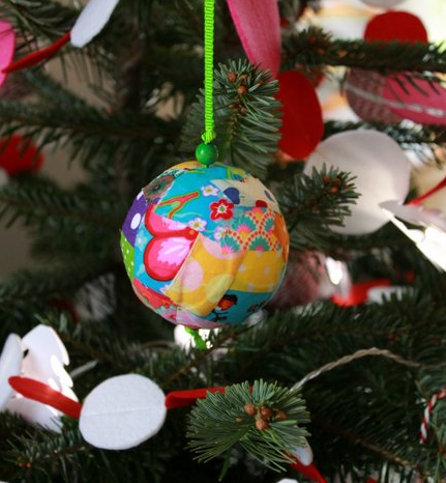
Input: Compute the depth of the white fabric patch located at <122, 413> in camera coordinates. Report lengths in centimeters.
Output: Seen from the camera, the white fabric patch located at <122, 413> lies at a depth of 49.7 cm.
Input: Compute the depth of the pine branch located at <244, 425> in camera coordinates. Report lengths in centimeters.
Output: Seen from the camera, the pine branch located at <244, 425> lies at a depth of 44.1 cm.
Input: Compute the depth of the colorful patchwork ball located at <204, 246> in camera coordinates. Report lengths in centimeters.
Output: Seen from the camera, the colorful patchwork ball located at <204, 246> lies at a depth of 44.4 cm.
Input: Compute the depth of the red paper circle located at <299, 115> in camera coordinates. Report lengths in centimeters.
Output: Seen from the camera, the red paper circle located at <299, 115> lies at a depth of 56.2 cm.
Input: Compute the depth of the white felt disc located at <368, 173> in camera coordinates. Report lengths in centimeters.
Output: Seen from the camera, the white felt disc located at <368, 173> lies at a depth of 56.2 cm.
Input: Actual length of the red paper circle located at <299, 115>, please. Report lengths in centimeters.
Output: At full length, the red paper circle located at <299, 115> measures close to 4.7 cm.
